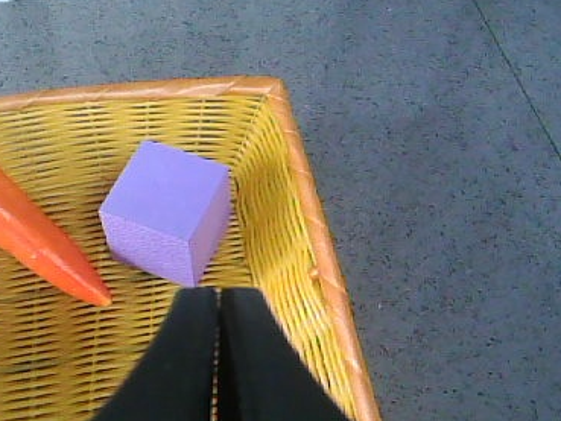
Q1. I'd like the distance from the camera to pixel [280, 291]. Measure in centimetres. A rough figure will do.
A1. 46 cm

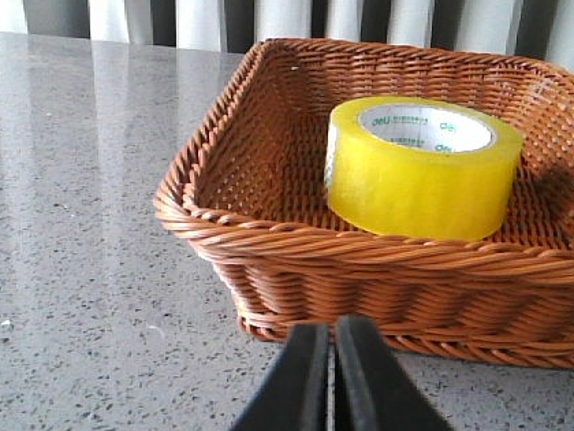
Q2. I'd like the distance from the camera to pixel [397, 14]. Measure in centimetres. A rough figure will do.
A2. 73 cm

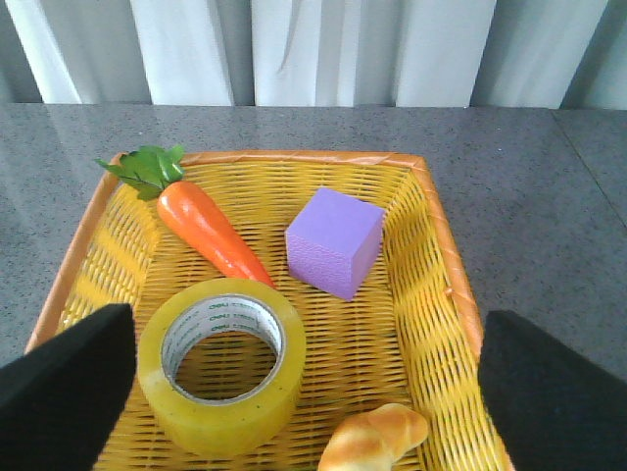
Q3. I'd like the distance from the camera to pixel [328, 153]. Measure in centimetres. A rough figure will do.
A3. 45 cm

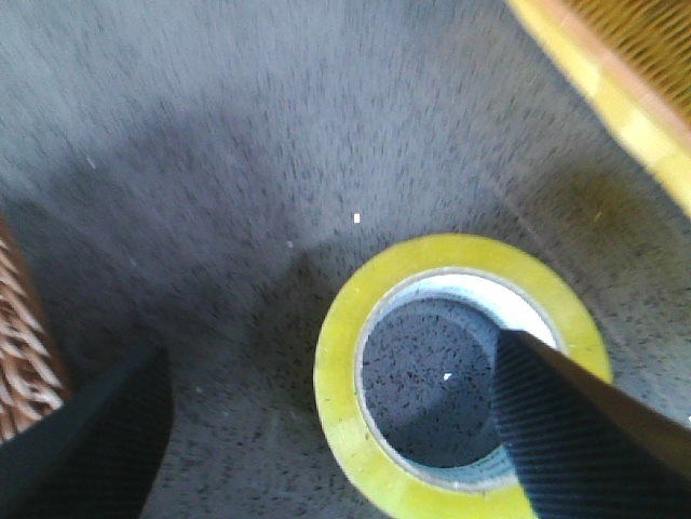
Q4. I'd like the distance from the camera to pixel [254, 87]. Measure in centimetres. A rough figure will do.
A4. 31 cm

